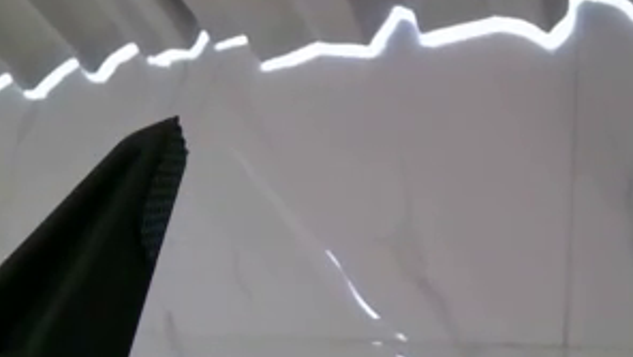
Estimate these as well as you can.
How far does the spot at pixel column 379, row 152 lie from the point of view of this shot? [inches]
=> 46.5 inches, roughly.
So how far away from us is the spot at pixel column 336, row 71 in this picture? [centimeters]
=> It's roughly 133.7 centimeters from the lens.
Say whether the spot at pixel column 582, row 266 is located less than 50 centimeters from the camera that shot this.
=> no
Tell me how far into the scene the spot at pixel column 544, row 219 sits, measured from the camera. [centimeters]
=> 98.7 centimeters.
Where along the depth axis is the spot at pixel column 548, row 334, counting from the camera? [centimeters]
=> Estimated at 88.8 centimeters.
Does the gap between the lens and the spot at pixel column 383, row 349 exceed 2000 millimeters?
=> no
